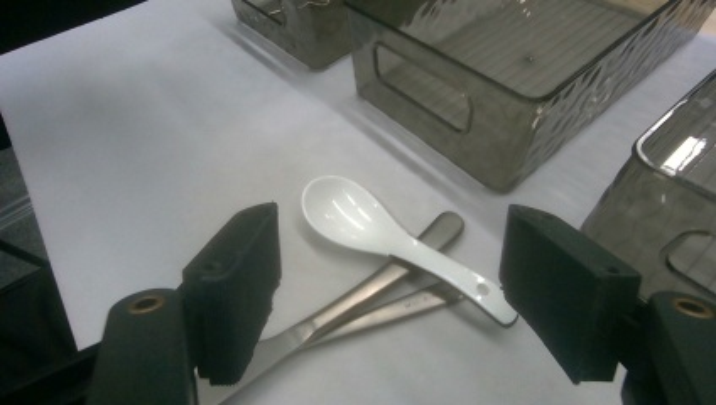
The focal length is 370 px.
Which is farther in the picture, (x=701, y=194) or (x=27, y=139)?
(x=27, y=139)

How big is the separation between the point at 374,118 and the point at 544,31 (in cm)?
18.4

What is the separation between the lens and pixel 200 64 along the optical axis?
352 millimetres

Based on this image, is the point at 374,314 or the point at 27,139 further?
the point at 27,139

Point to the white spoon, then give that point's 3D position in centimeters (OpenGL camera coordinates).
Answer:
[389, 232], at (1.8, -1.7, -21.1)

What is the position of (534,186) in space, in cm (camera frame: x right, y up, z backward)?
(11.4, 1.0, -23.5)

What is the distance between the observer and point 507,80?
293mm

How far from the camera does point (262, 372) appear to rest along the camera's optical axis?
17.1cm

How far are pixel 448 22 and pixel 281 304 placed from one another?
0.279 metres

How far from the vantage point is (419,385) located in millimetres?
175

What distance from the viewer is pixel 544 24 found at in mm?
334

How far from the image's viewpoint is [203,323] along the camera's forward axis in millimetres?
67

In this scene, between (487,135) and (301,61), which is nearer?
(487,135)

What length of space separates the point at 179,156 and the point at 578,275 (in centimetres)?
28.2

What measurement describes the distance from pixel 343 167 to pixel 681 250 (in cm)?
18.6

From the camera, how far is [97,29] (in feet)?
1.354

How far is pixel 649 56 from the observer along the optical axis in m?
0.249

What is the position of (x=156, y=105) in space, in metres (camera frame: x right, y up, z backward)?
(-0.177, 0.085, -0.322)
